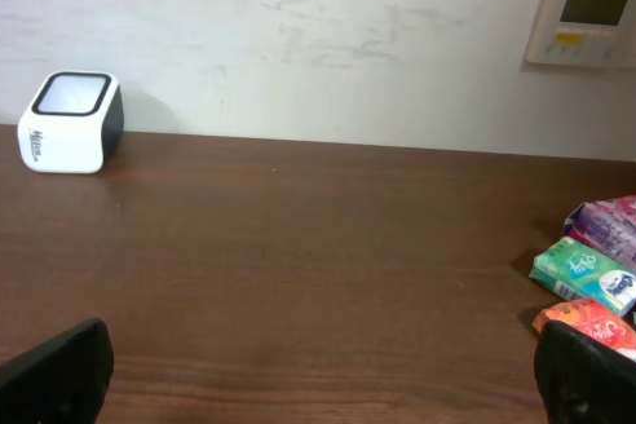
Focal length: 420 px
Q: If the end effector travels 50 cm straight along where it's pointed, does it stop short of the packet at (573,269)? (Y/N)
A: N
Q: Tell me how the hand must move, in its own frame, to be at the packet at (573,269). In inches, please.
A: 8.9 to the right, 5.8 down, 9.4 forward
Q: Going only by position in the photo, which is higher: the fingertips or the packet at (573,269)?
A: the packet at (573,269)
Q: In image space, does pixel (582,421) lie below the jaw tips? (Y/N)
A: Y
